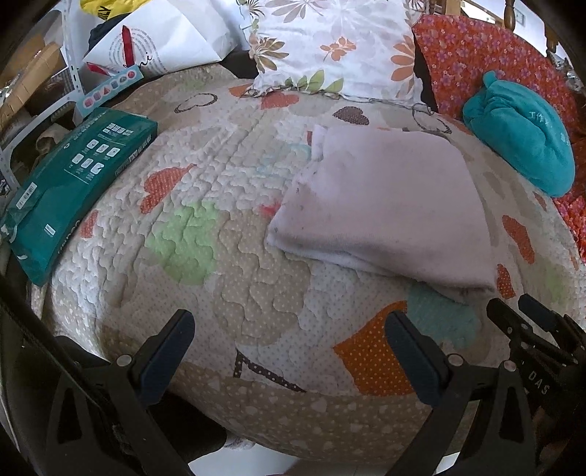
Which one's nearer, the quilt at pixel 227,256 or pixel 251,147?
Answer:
I'd say the quilt at pixel 227,256.
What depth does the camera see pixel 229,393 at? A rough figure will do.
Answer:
Approximately 15 cm.
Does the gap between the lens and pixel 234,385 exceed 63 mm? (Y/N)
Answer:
Y
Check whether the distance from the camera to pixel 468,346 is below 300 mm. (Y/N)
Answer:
Y
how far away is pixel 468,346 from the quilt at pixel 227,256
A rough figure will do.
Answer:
That's roughly 24 cm.
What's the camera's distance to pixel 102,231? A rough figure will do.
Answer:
21 cm or so.
